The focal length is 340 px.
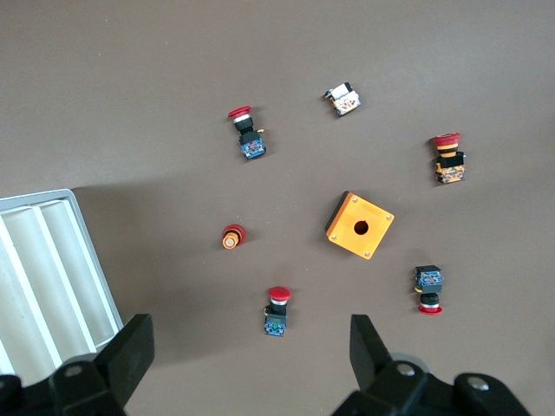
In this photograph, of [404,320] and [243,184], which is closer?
[243,184]

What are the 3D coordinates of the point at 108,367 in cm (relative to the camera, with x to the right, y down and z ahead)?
(-5.9, 5.3, 11.4)

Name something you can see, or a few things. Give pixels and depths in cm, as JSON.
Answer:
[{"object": "red-capped push-button", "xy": [276, 311], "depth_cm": 57.1}]

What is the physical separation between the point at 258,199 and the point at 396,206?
23.0cm

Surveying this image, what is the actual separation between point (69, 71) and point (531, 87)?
2.393 feet

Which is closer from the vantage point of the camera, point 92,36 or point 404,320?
point 92,36

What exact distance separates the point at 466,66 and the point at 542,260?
0.352m

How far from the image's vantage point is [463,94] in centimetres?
52.5

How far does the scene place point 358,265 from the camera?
578 mm

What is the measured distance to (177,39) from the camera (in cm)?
52.0

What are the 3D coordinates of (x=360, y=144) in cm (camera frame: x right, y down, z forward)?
(13.0, -10.9, 54.2)

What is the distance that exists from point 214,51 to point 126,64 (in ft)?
0.468

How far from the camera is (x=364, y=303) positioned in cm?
59.0

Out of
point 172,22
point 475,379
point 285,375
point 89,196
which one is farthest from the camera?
point 285,375

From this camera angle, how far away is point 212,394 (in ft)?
2.059

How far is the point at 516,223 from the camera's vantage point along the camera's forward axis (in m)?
0.559

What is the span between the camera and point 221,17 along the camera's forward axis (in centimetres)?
51.3

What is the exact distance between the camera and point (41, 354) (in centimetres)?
44.8
